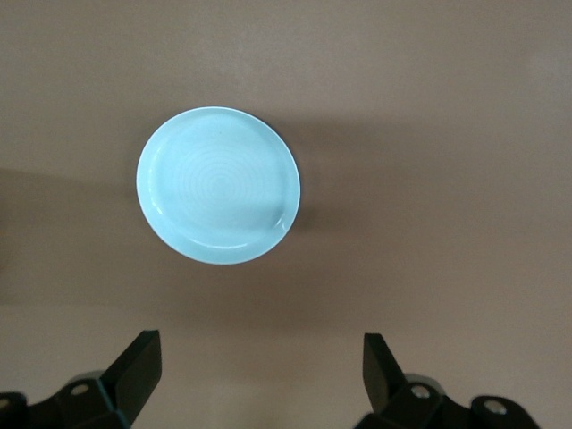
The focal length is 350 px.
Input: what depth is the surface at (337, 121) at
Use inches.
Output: The camera is 15.2 inches from the surface at (337, 121).
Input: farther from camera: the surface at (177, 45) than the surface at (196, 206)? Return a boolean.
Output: false
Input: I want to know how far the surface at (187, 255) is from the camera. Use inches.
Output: Approximately 16.6 inches.
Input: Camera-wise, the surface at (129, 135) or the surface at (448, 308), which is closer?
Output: The nearer one is the surface at (129, 135).
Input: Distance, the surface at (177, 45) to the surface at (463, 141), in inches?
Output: Around 13.0 inches.
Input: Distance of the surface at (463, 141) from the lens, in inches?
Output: 15.5 inches, roughly.
